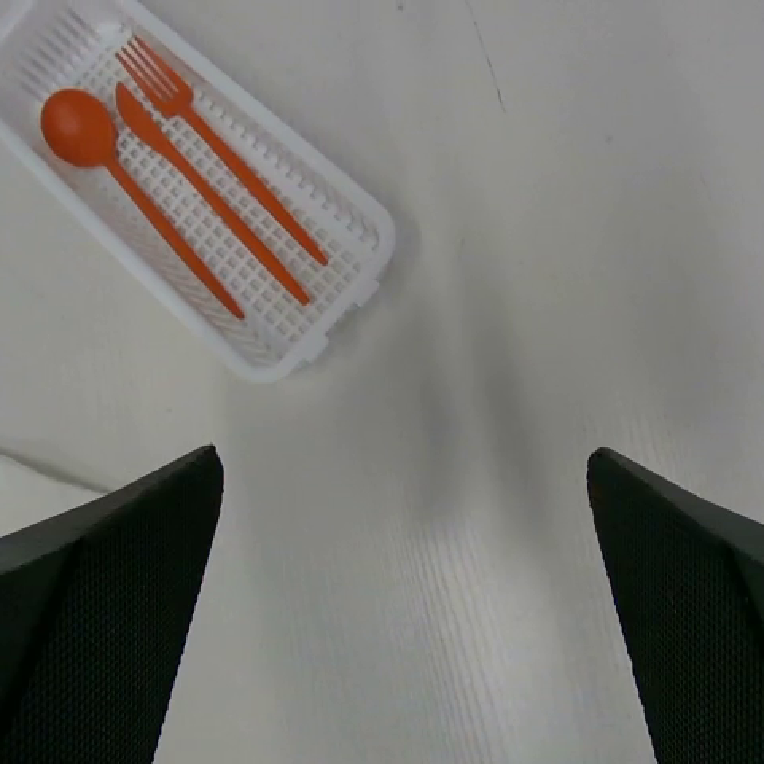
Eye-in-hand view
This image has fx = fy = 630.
Input: If the orange spoon at (77, 126) were moved to the opposite side of the gripper, would it then be to the left of the gripper from the camera's view?
Output: no
Input: During a left-to-right gripper sweep in the camera's view, is the orange spoon at (77, 126) reached before or after the gripper's present spot?
Output: before
Input: To slide the fork at (158, 80) to the horizontal centre of the photo, which way should it move, right or left?
Output: right
